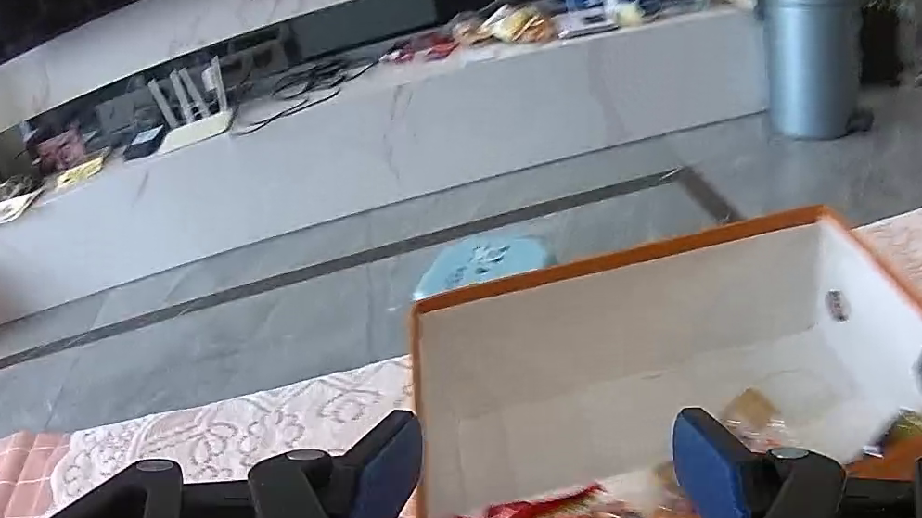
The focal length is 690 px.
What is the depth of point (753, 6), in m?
1.617
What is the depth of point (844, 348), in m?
0.466
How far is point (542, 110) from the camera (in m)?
1.669
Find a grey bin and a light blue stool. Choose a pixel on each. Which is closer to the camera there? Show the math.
Grey bin: at (809, 10), depth ≈ 145.9 cm
Light blue stool: at (489, 257), depth ≈ 115.8 cm
Comparison: 115.8 < 145.9
Closer to the camera: light blue stool
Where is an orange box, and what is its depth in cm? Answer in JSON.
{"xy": [556, 378], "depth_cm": 48.9}
